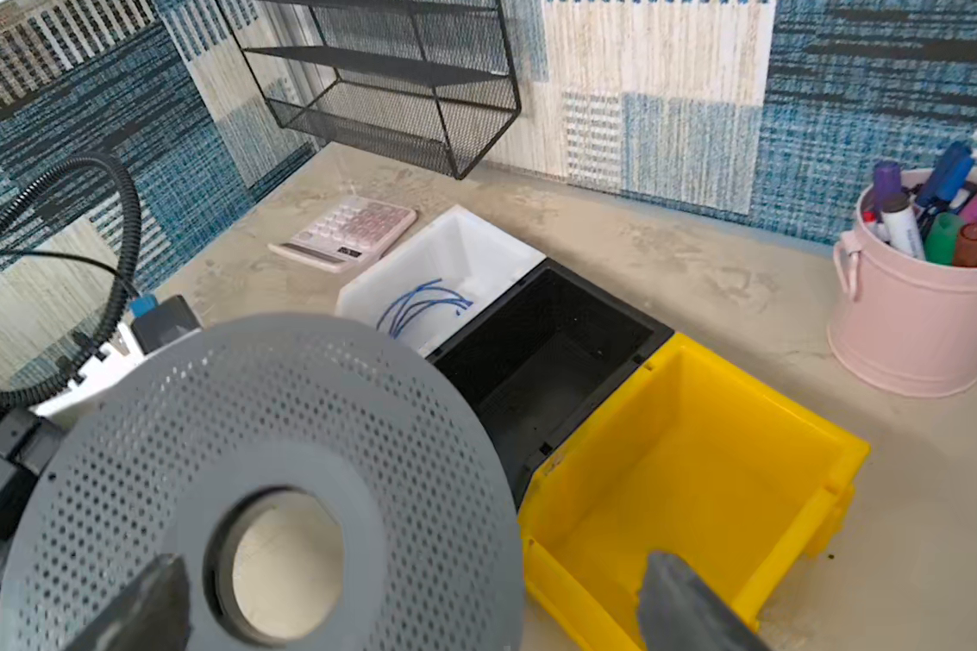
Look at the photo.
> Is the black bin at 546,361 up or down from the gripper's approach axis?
Down.
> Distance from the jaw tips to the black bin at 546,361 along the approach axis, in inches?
14 inches.
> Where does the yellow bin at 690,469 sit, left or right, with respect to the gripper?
Right.
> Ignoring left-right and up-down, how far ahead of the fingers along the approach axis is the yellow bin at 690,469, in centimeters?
24 centimeters.
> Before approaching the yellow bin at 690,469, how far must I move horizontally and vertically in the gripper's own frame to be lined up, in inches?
8 inches right and 9 inches down.
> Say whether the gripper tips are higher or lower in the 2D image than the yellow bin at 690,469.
Lower.
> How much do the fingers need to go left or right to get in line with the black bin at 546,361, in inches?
5 inches right.
